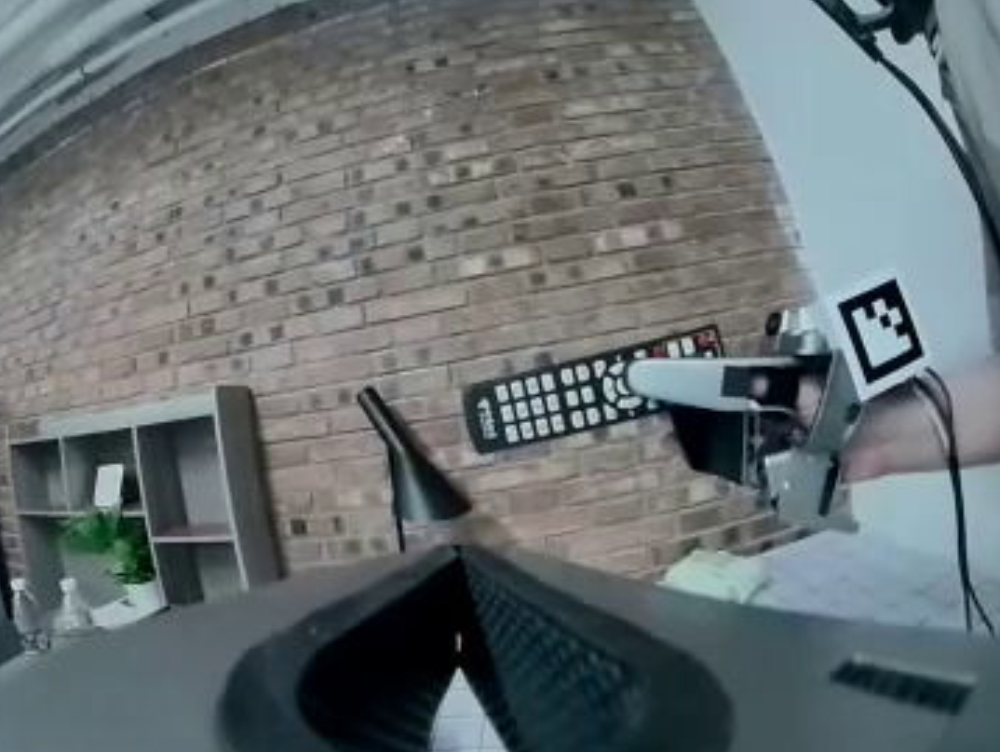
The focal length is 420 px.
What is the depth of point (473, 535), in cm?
86.8
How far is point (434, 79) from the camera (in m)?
1.023
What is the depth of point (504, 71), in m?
1.004
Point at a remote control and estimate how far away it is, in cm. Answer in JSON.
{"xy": [571, 398], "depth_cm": 26.9}
